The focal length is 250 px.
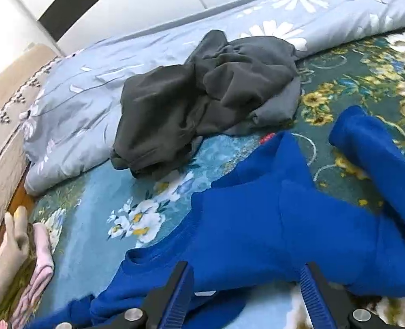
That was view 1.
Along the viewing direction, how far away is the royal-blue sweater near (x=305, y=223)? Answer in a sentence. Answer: It's about 20 centimetres away.
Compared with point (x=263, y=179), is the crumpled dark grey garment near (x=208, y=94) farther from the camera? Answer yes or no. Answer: yes
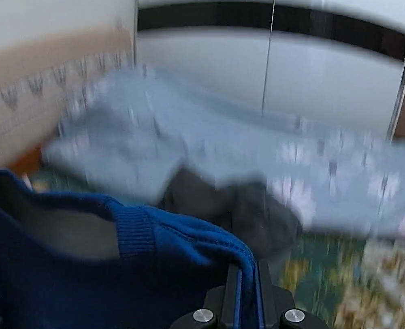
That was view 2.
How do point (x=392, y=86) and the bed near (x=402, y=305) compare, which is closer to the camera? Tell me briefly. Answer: The bed near (x=402, y=305), it seems.
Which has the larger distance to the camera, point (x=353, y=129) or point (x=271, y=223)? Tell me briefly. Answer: Probably point (x=353, y=129).
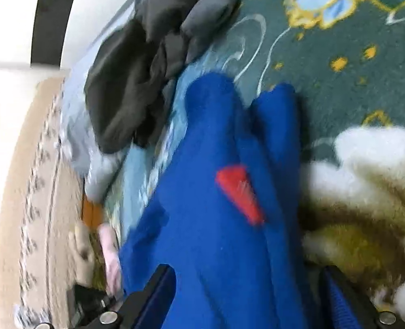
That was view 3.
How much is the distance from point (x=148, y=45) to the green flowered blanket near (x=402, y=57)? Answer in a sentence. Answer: I get 41 centimetres.
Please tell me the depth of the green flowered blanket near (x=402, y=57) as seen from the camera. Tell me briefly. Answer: Approximately 8 centimetres.
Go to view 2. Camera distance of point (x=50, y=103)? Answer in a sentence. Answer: Point (x=50, y=103) sits about 104 centimetres away.
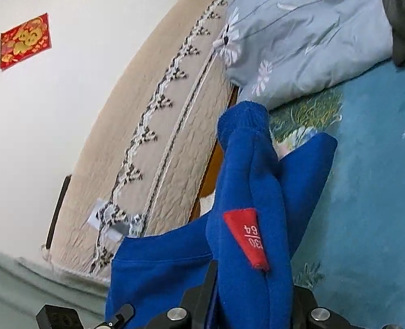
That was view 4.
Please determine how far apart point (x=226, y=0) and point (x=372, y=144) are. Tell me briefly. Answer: 128 centimetres or so.
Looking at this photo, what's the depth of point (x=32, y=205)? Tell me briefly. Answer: Close to 85 centimetres.
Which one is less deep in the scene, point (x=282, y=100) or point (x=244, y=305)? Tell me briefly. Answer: Point (x=244, y=305), I think.
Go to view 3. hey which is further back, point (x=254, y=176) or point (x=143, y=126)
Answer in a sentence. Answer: Point (x=143, y=126) is the more distant one.
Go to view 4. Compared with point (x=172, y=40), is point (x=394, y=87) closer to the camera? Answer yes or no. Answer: yes
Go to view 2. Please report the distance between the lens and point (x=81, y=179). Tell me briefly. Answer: 99 centimetres from the camera.
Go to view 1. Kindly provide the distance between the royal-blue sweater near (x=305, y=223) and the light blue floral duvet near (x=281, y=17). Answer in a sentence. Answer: They're about 59 centimetres apart.
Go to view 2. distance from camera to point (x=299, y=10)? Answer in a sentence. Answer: I'd say 135 centimetres.
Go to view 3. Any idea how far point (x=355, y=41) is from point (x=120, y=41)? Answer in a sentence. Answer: I'd say 38 centimetres.
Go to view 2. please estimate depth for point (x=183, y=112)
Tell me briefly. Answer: About 119 centimetres.
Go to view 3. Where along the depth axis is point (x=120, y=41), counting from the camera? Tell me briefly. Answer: Roughly 38 centimetres from the viewpoint.
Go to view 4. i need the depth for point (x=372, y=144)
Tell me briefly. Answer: Roughly 43 centimetres from the viewpoint.
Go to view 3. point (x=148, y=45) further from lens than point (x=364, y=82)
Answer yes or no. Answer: yes
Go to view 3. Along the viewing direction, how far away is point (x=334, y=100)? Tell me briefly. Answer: 11 centimetres or so.
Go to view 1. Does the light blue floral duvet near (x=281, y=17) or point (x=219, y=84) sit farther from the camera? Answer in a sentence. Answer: That would be the light blue floral duvet near (x=281, y=17).
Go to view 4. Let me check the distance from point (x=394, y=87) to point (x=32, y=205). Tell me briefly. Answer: Best guess: 124 centimetres.
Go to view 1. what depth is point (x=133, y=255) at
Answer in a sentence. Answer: I'd estimate 32 centimetres.
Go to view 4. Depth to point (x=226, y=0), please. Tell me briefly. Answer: Estimated at 127 centimetres.
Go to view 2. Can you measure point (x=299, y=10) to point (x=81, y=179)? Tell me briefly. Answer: Best guess: 161 centimetres.
